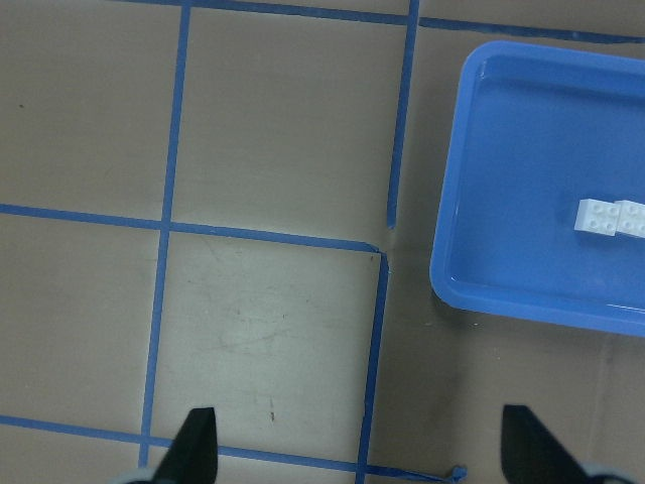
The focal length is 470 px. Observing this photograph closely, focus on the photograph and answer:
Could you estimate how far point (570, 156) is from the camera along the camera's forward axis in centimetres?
48.3

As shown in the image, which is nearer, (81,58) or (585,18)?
(585,18)

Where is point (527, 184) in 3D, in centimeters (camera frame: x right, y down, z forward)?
(21.0, -6.0, 48.7)

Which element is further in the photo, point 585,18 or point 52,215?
point 52,215

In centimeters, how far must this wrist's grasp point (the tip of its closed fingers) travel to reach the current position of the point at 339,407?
37.0

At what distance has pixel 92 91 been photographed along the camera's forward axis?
0.513m

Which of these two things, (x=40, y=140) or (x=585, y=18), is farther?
(x=40, y=140)

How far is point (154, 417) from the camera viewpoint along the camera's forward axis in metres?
0.521

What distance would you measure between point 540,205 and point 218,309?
362 mm

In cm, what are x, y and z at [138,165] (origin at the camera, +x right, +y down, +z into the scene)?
(-20.7, -8.3, 51.3)

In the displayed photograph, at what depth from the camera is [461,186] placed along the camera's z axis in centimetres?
49.0

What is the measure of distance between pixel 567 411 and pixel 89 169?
1.908 ft

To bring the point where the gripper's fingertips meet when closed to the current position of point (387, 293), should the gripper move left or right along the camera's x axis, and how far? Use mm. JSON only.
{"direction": "right", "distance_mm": 53}

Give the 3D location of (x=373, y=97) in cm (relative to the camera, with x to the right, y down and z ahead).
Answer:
(4.9, -15.3, 49.6)

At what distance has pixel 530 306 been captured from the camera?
46.2cm

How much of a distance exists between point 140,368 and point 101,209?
0.600ft

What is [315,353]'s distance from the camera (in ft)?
1.668

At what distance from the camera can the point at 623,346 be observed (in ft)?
1.602

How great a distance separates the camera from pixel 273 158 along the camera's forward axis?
1.654 ft

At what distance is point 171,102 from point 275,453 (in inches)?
15.80

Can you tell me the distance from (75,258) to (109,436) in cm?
20.4

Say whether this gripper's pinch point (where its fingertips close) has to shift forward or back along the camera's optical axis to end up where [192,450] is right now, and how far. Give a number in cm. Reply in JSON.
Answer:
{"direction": "back", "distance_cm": 4.1}

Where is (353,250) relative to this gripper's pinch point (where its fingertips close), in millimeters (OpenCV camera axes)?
(17, -48, 342)

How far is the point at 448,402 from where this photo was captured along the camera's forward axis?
0.501m

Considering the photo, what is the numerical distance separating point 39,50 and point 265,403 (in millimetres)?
464
